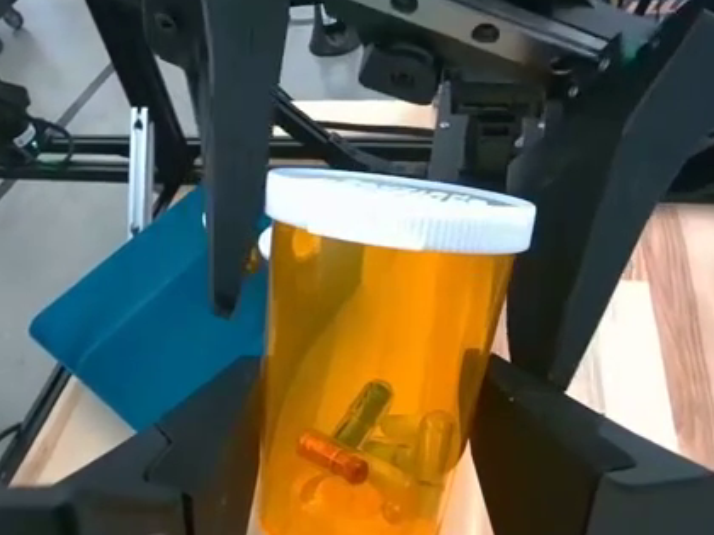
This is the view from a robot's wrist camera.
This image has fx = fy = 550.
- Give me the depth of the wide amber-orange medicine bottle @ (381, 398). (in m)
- 0.088 m
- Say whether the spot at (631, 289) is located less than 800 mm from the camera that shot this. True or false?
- True
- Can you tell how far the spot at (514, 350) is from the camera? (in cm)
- 12.1 cm
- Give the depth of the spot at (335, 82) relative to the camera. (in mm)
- 2378 mm
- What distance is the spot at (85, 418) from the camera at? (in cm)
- 45.7 cm
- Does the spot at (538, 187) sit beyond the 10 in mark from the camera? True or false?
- False
